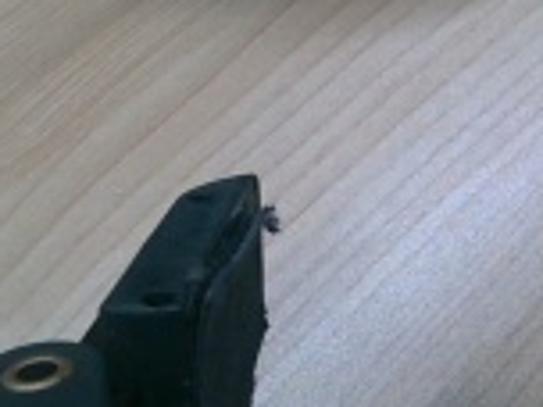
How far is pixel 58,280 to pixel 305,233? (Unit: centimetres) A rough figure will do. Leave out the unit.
5
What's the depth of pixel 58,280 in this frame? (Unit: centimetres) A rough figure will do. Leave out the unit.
16
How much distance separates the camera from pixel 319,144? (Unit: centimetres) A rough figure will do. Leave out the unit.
17
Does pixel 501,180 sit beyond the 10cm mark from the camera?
Yes
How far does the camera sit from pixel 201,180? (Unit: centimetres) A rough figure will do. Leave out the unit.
17
